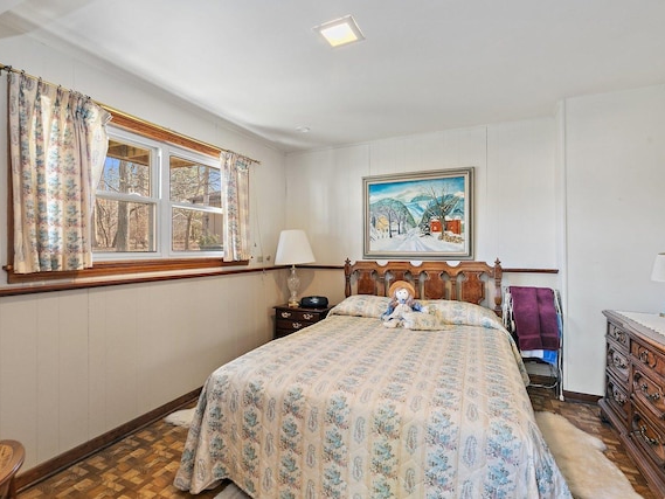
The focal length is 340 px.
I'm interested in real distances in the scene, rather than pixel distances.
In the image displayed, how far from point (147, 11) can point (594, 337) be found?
3.75 metres

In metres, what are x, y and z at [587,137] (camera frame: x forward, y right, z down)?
(2.76, 2.06, -0.91)

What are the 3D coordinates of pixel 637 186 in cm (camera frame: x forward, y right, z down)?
(264, 235, -49)

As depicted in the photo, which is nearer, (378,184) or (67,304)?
(67,304)

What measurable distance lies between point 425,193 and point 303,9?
7.50ft

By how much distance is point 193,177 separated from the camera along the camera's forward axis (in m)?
3.08

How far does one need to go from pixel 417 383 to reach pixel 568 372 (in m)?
1.97

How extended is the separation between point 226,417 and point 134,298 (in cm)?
120

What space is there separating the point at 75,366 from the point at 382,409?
1.88 m

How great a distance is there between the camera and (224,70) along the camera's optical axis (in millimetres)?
2328

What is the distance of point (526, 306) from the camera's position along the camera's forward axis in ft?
9.79

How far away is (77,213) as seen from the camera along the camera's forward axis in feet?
6.59

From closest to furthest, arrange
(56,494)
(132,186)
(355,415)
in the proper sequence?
1. (355,415)
2. (56,494)
3. (132,186)

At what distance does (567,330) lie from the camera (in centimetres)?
282

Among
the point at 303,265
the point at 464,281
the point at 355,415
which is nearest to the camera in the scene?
the point at 355,415

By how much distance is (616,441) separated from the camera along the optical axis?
2267 mm

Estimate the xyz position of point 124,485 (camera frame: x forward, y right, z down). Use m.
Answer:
(1.84, -1.13, 1.28)

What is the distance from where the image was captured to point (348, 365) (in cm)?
191

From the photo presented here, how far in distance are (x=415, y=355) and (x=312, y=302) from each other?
1778mm

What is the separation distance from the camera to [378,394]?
1559mm

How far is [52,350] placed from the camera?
1952 mm

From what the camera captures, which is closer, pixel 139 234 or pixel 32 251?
pixel 32 251

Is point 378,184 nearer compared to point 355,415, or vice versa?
point 355,415
